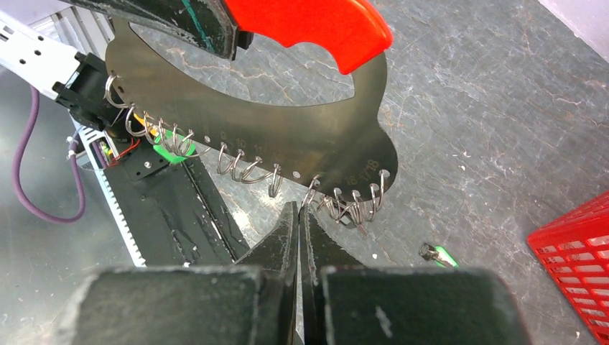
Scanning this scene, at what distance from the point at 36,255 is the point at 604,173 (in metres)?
0.89

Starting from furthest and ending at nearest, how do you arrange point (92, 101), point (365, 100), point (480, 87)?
point (480, 87), point (92, 101), point (365, 100)

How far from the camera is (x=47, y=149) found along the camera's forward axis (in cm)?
51.3

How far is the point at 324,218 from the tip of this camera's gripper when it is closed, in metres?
0.33

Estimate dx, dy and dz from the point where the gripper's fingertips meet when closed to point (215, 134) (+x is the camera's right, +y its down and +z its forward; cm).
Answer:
(-4.1, -3.7, 0.2)

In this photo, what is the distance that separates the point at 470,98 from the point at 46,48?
61.8 centimetres

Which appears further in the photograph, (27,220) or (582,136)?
(582,136)

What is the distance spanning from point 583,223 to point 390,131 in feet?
0.89

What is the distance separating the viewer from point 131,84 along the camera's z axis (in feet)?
0.51

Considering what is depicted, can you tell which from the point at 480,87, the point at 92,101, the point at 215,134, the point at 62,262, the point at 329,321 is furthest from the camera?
the point at 480,87

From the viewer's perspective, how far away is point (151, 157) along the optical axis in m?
0.50

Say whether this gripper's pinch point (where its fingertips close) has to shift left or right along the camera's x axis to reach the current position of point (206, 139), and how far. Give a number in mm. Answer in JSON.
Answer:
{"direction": "left", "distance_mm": 47}

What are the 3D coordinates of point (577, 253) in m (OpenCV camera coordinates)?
(0.324, 0.095, 0.363)

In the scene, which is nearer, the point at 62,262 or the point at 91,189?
the point at 62,262

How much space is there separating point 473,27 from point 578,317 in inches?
19.80

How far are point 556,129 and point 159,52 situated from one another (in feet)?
2.33

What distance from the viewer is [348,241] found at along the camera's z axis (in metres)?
0.46

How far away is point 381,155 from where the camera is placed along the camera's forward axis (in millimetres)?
120

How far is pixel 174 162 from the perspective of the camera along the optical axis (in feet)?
1.65

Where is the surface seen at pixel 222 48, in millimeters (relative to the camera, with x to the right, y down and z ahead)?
(-29, -45, 112)

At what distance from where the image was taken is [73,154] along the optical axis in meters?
0.50

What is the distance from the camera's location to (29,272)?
1.482 feet

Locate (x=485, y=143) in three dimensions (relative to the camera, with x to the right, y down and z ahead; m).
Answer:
(0.300, -0.049, 0.507)

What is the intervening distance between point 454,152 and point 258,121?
17.94 inches

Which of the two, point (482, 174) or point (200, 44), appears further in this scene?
point (482, 174)

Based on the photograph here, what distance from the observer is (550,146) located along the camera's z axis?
504 mm

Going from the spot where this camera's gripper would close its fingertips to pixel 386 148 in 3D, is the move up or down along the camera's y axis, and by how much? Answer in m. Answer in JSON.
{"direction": "up", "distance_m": 0.027}
